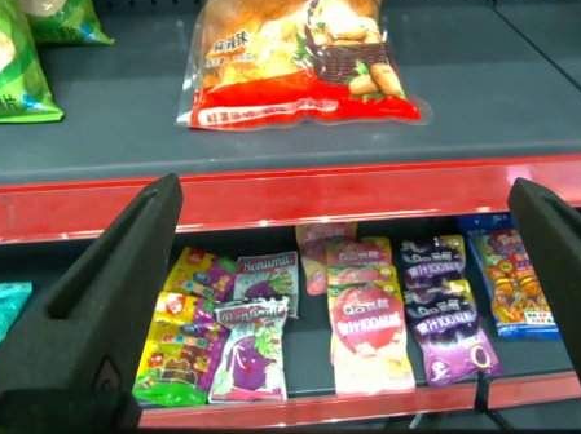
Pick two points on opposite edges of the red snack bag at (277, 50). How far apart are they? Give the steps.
Real size ≈ 15.1 cm
Endpoints: (192, 50), (386, 50)
Size in pixels = 386 − 192 = 194 px
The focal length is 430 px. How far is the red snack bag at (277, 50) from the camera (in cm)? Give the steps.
Distance from the camera = focal length × real size ÷ size in pixels = 430 × 15.1 ÷ 194 = 33.5 cm
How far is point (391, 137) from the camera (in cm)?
31.7
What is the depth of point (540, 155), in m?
0.31
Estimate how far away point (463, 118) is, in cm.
34.0
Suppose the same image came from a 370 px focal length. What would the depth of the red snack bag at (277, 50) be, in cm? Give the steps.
Distance from the camera = focal length × real size ÷ size in pixels = 370 × 15.1 ÷ 194 = 28.8 cm
